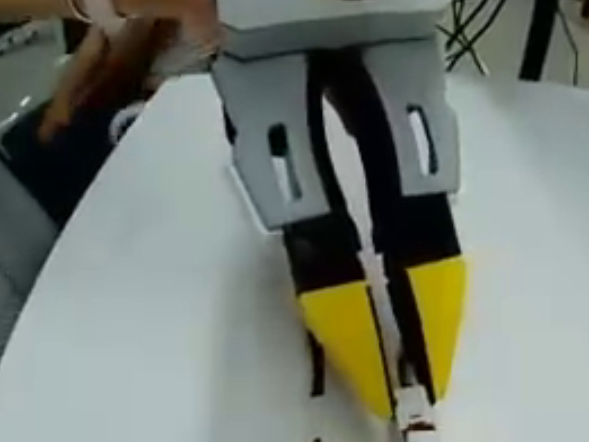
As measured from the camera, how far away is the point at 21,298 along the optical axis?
10.63 inches

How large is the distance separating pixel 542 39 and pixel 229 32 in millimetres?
649

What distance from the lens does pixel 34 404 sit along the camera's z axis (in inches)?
7.88

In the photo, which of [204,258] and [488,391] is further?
[204,258]

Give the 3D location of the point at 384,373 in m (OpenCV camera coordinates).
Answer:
(0.027, 0.047, 0.140)

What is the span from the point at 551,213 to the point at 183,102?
35.2 centimetres

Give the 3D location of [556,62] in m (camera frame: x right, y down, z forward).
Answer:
(1.662, -1.116, 2.684)

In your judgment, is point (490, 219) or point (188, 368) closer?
point (188, 368)

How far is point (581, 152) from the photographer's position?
0.366 meters

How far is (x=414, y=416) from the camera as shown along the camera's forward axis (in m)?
0.136

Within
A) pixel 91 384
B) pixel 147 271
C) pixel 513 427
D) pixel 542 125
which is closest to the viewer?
pixel 513 427

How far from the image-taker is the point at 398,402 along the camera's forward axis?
0.469 feet

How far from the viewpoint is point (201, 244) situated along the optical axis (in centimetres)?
28.5

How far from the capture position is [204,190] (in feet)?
1.086

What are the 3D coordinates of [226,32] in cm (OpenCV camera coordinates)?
(-2.3, -5.8, 14.0)

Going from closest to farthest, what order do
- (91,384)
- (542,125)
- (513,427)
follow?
(513,427), (91,384), (542,125)

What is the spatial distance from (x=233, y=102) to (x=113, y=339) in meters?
0.145

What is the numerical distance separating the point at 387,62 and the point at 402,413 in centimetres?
11.9

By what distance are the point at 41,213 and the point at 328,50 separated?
24.0cm

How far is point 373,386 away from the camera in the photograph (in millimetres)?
139

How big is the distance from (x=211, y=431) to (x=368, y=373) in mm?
88

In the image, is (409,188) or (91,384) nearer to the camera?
(409,188)

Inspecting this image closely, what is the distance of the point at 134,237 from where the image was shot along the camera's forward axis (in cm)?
29.6
